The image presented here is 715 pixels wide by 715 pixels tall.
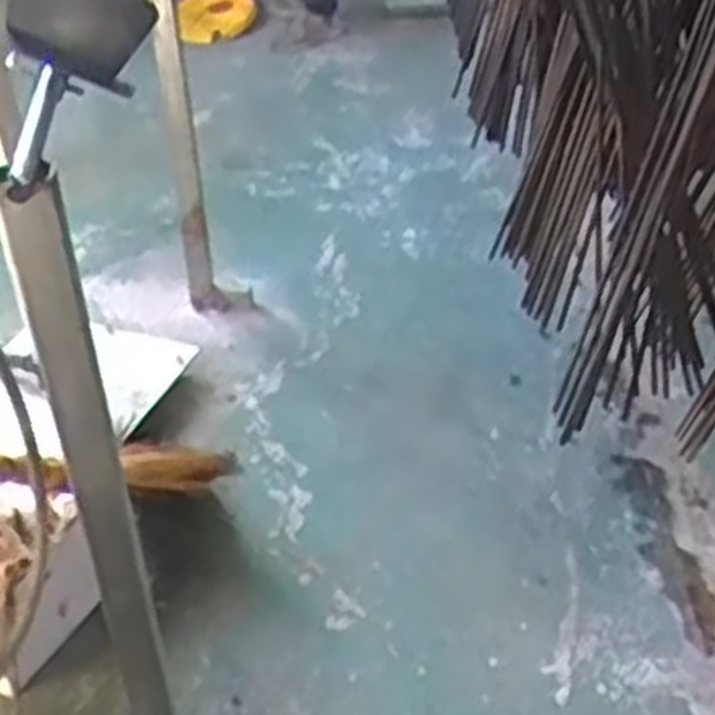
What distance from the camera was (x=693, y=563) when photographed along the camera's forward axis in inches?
83.33

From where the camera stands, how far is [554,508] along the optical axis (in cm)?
215.3

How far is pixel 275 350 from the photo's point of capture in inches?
99.00

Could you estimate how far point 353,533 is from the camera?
217.9 cm

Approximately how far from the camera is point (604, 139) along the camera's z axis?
1877 millimetres

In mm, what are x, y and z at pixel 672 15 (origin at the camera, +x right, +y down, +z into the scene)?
(402, -438, 1531)

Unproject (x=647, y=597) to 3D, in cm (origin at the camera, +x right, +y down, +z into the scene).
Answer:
(48.6, 40.2, 202.6)

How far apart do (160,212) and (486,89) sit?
0.868 metres

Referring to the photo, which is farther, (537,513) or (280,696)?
(537,513)

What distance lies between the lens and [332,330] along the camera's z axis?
253.1cm

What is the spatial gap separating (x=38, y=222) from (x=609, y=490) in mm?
1436

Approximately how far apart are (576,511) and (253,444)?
2.140 ft

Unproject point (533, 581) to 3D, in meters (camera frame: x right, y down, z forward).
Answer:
(0.296, 0.378, 2.047)

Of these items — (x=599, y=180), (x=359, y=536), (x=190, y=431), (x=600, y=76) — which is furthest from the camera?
(x=190, y=431)

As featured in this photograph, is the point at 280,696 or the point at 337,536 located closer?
the point at 280,696

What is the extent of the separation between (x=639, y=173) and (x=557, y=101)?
0.196m

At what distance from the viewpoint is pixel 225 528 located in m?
2.085

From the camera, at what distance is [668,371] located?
193.4 centimetres

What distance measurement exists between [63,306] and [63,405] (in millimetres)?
147

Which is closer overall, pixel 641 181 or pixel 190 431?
pixel 641 181

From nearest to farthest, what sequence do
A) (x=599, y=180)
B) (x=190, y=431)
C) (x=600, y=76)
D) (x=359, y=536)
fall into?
(x=600, y=76), (x=599, y=180), (x=359, y=536), (x=190, y=431)

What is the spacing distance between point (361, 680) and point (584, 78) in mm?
1000

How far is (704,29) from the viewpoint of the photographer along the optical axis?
1.497 m
